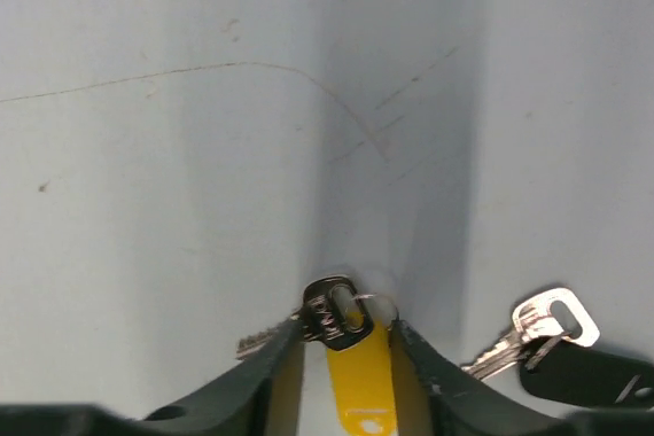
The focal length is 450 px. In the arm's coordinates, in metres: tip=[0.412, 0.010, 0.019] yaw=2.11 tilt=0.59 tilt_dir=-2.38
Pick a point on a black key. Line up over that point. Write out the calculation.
Black key: pixel (576, 375)
Where the gripper would land: (349, 323)
Offset right in the image ~ 0.077 m
Offset up in the image ~ -0.016 m
Image right, in the arm's axes = (cos(yaw), sin(yaw)) = (cos(2.11), sin(2.11)) = (-0.513, 0.858)
Image up, in the arm's axes = (-sin(yaw), cos(yaw)) = (-0.858, -0.513)
Move = offset right * image right + offset up * image up = 0.077 * (-0.513, 0.858) + (-0.016) * (-0.858, -0.513) = (-0.026, 0.074) m
Target = tip + move = (0.412, 0.010) + (-0.026, 0.074) = (0.386, 0.084) m
Length of the move = sqrt((-0.026)**2 + 0.074**2) = 0.078 m
Lined up to begin with (within 0.02 m)? 0.078 >= 0.02, so no
